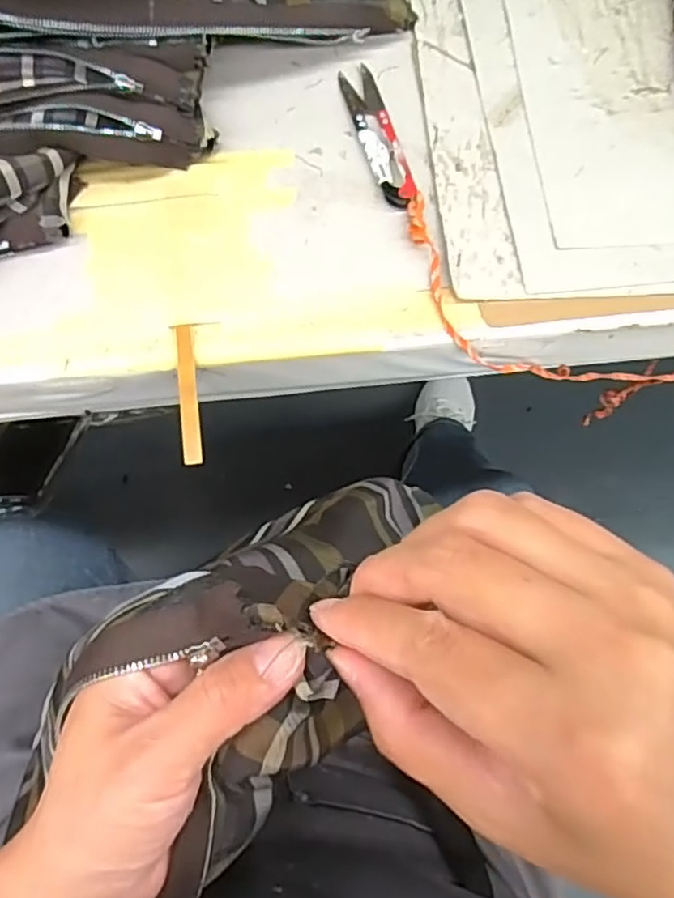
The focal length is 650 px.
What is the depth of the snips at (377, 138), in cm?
39.8
